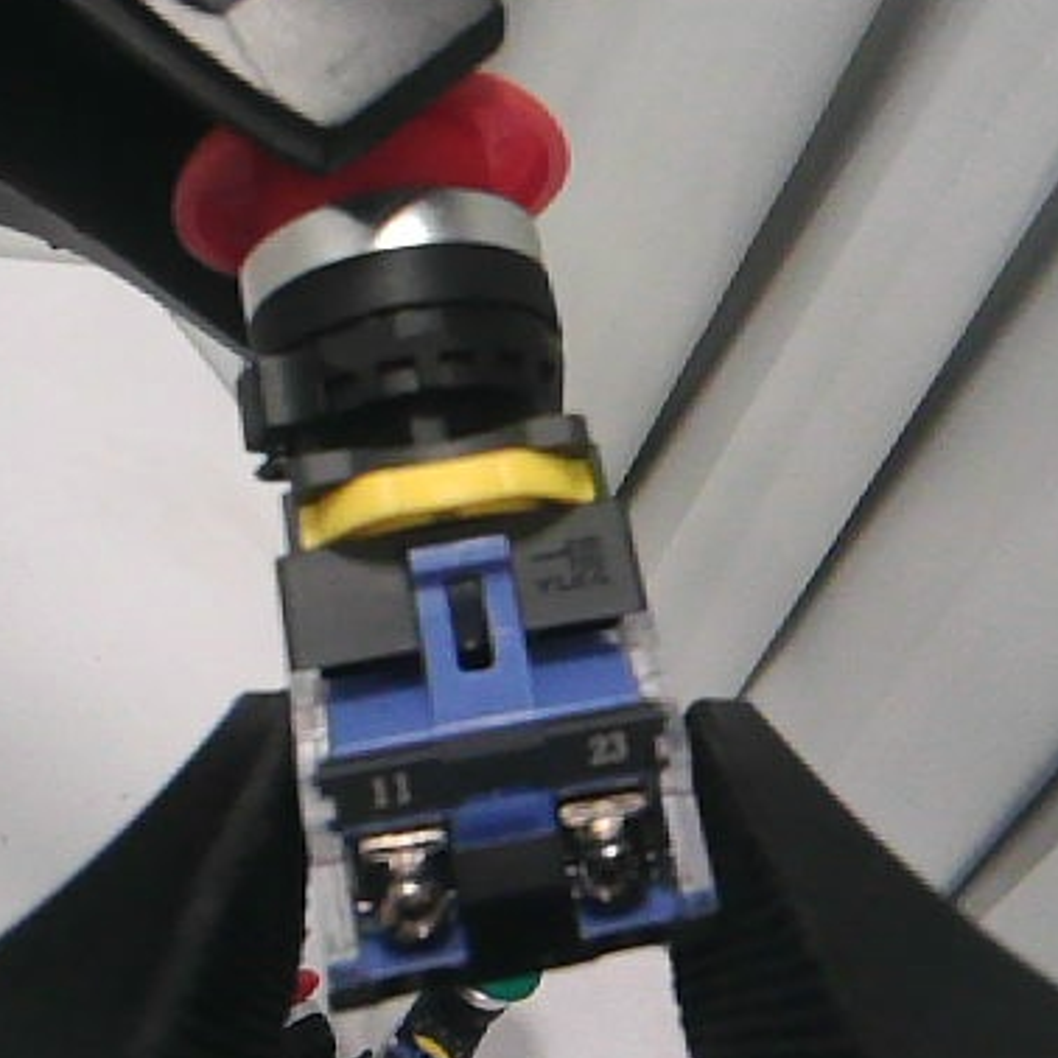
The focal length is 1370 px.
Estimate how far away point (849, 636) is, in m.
0.57
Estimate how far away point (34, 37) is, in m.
0.18
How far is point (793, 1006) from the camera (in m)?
0.08
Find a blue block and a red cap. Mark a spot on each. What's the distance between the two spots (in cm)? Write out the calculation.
Blue block: pixel (491, 773), depth ~ 10.1 cm
Red cap: pixel (368, 177), depth ~ 11.6 cm
Gap in the image plane ~ 4.8 cm
Depth gap = 11.6 - 10.1 = 1.5 cm
Straight-line distance = sqrt(gap in the image plane**2 + depth gap**2) = sqrt(4.8**2 + 1.5**2) = 5.0 cm
